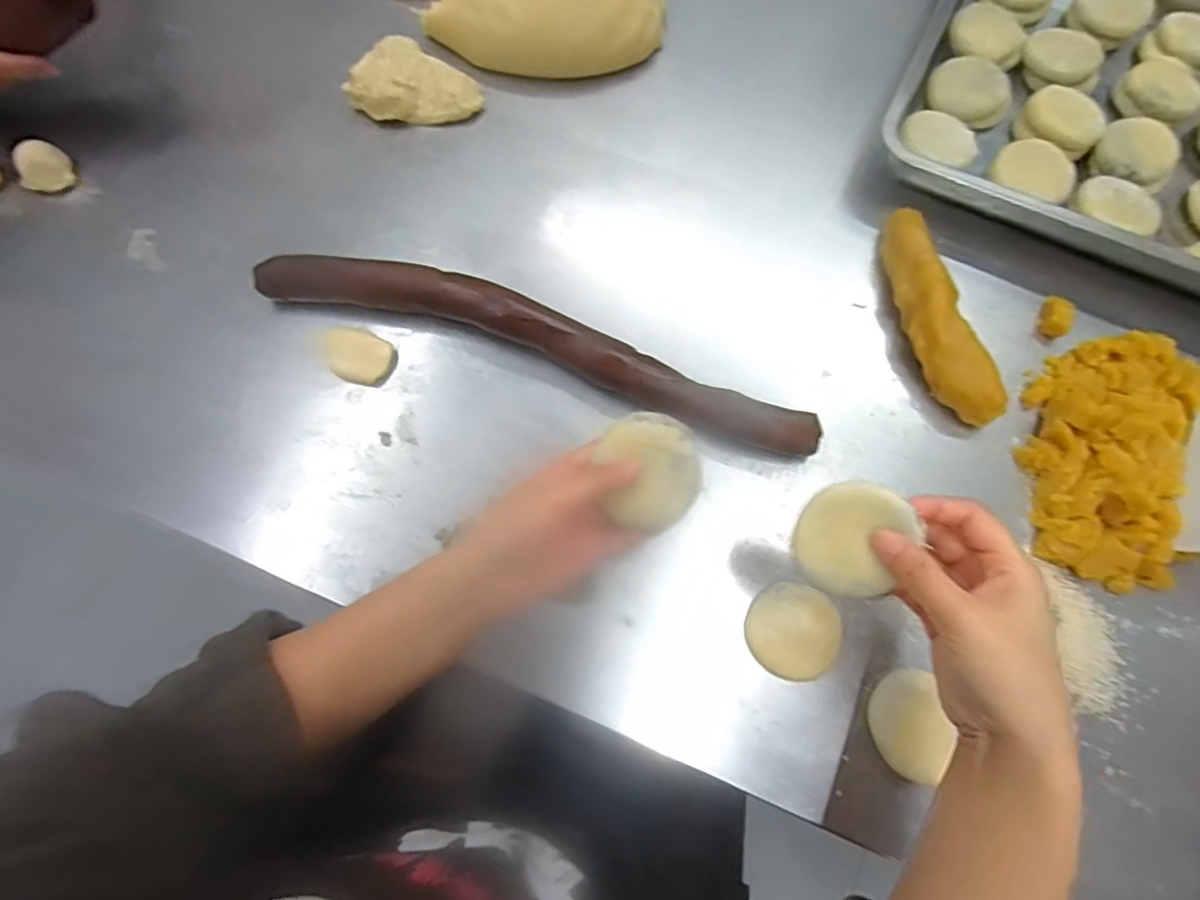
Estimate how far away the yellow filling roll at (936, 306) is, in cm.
44.2
